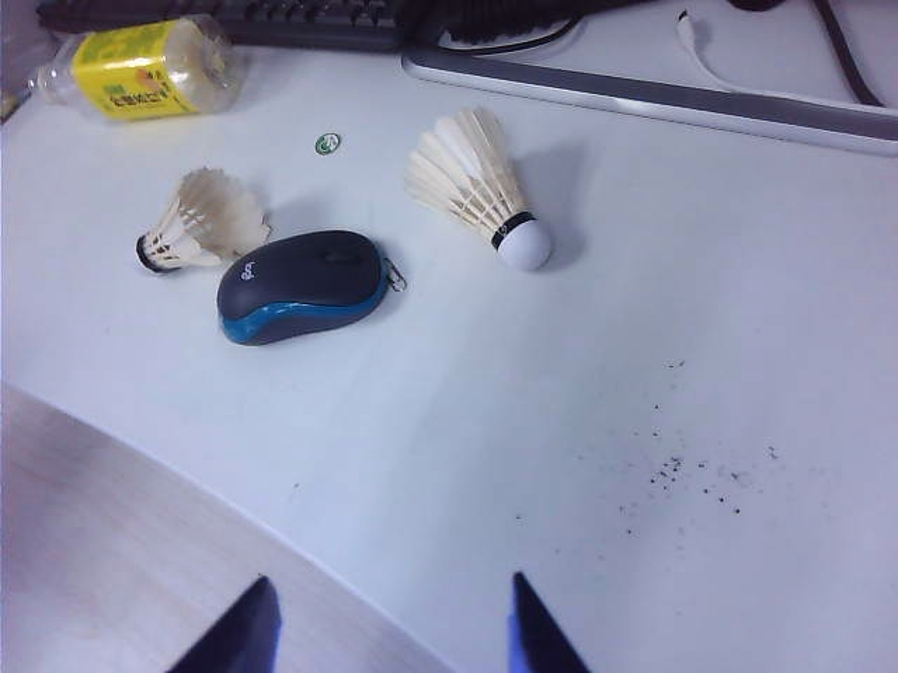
[request] If this photo were mirrored left to right, would the mouse end up on the left half?
[reply] No
[request] Would the NumPy slice img[:, :img.shape[1] // 2] include the mouse?
[reply] Yes
